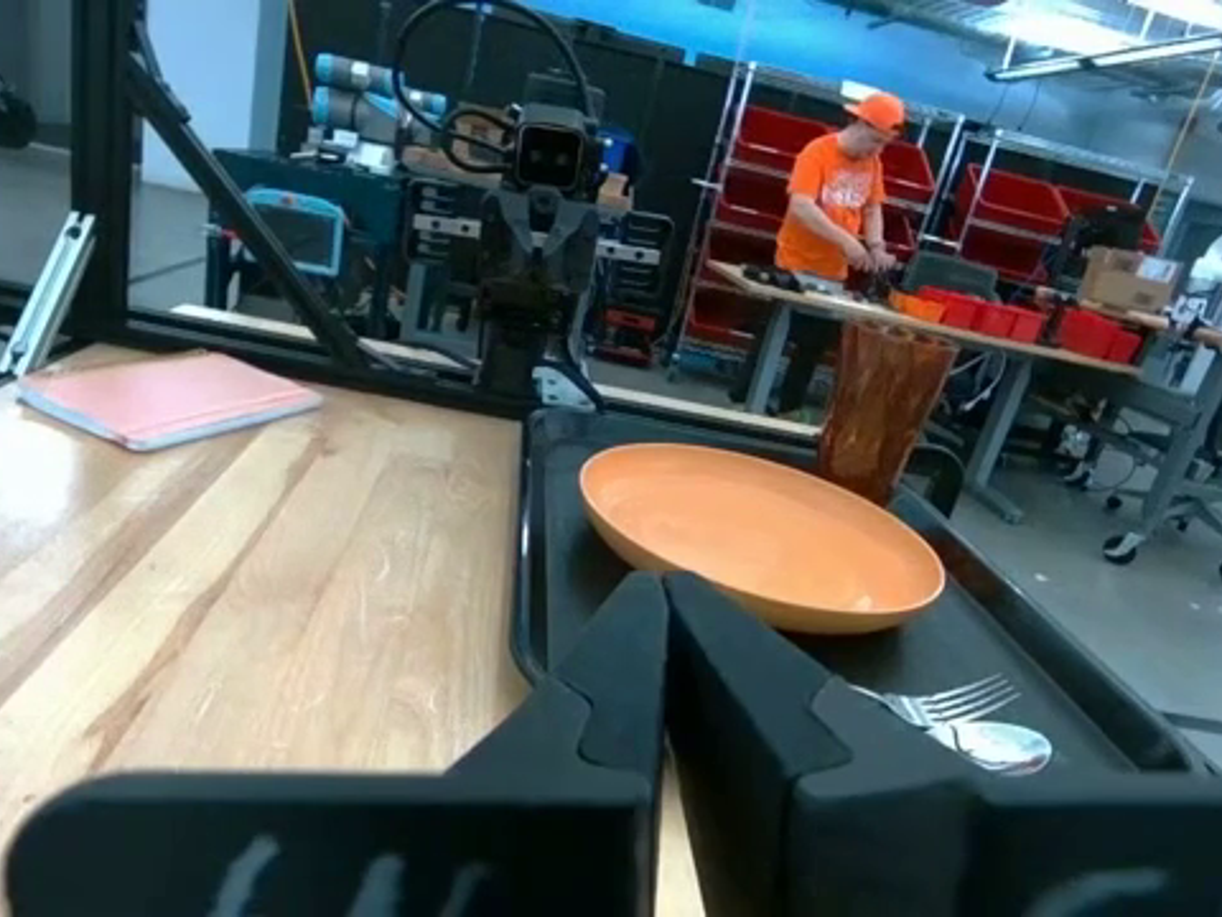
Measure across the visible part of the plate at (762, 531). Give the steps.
True span ≈ 23.3 cm
Edges: (585, 463), (926, 605)
Apparent span = √((926 − 585)² + (605 − 463)²) = 369 px
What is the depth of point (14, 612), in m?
0.351
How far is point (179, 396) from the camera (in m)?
0.602
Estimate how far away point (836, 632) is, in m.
0.453
